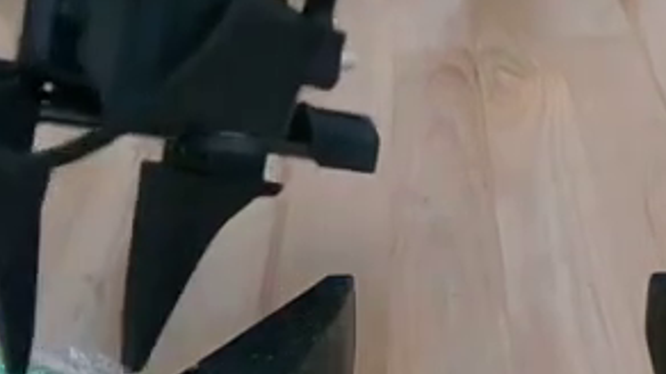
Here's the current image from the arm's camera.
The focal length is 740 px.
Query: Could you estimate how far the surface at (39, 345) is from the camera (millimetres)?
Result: 300 mm
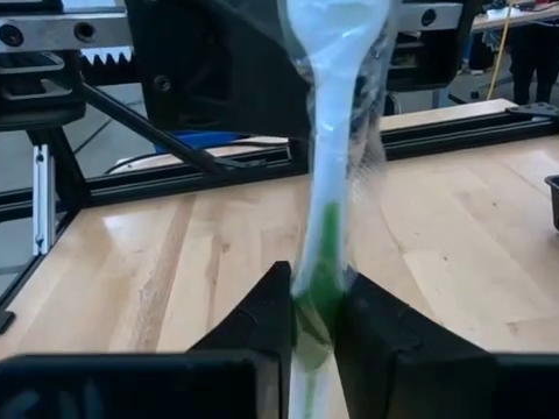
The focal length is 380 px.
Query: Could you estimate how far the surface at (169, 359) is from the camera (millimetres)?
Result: 34 mm
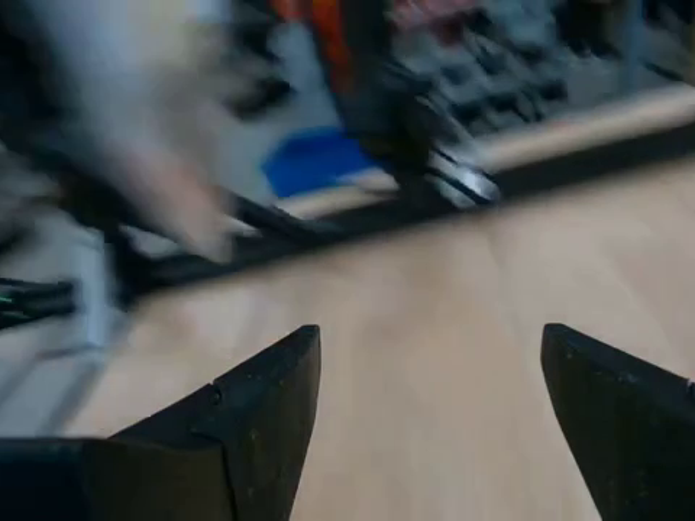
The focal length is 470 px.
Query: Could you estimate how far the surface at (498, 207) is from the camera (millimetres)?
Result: 507 mm
